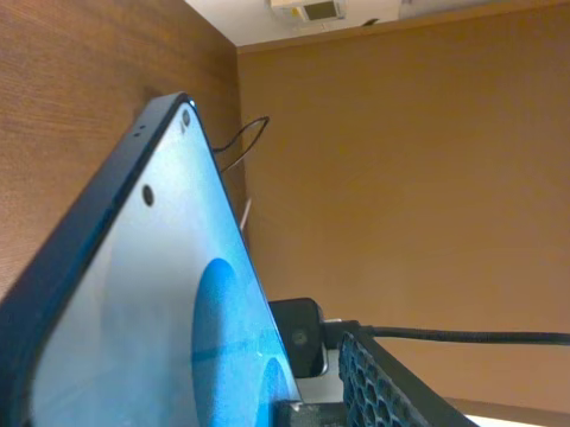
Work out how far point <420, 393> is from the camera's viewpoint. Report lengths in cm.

6.6

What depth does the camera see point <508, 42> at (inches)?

30.7

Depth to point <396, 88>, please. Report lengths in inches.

32.9

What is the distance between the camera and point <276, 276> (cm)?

93.5

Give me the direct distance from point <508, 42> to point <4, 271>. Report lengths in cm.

91.0

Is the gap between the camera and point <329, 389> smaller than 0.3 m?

Yes

